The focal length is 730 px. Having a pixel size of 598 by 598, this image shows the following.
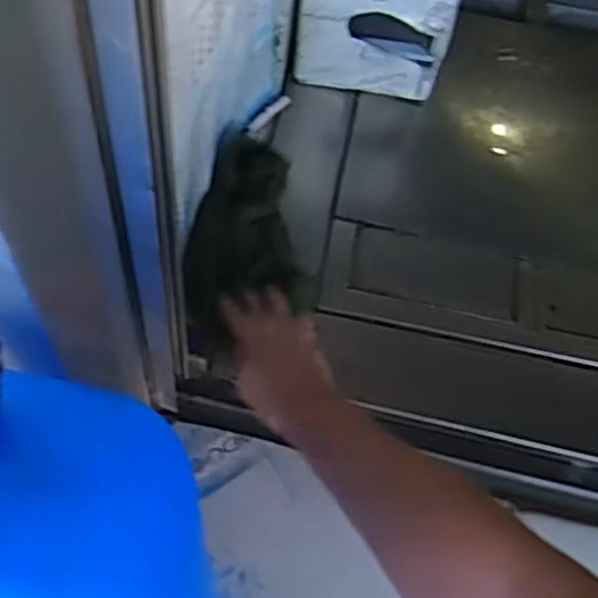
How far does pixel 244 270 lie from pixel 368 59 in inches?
11.11

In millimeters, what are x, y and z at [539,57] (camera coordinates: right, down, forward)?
(308, -310, 926)

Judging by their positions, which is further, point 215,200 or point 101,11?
point 215,200

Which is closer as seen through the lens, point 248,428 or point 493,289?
point 248,428

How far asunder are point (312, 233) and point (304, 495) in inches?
9.71

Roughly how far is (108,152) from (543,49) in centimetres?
77.1

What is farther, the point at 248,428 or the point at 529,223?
the point at 529,223

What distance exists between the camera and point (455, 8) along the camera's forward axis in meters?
0.696

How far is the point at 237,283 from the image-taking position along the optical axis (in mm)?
673

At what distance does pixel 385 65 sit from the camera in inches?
30.64

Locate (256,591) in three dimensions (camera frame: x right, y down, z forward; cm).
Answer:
(-3.4, 21.6, 59.0)

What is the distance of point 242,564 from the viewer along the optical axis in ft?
1.953

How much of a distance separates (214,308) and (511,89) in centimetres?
52.1

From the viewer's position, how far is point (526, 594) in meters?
0.365

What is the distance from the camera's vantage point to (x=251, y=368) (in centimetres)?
58.8

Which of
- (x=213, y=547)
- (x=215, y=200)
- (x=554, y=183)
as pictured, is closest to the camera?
(x=213, y=547)

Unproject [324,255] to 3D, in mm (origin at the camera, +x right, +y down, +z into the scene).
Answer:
(24, -44, 717)

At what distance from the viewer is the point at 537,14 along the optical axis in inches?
36.44

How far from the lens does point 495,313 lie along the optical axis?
0.712 meters

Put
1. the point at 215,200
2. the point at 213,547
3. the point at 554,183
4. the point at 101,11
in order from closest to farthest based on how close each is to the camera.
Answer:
the point at 101,11 < the point at 213,547 < the point at 215,200 < the point at 554,183

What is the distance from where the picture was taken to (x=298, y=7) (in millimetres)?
729

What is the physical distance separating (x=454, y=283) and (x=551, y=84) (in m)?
0.370

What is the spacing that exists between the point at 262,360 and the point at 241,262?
125 millimetres
